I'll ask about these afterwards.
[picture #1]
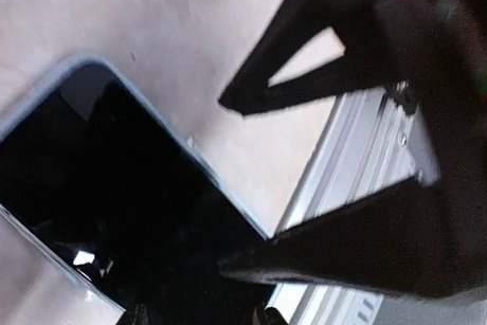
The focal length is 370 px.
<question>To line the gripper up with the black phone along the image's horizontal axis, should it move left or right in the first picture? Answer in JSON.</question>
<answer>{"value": "left"}</answer>
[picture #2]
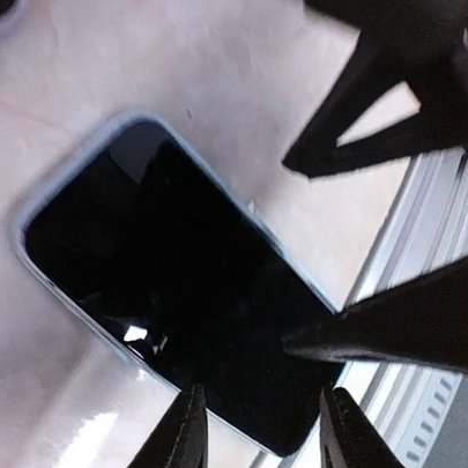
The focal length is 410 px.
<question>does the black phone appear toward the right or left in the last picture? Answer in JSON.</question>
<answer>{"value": "left"}</answer>
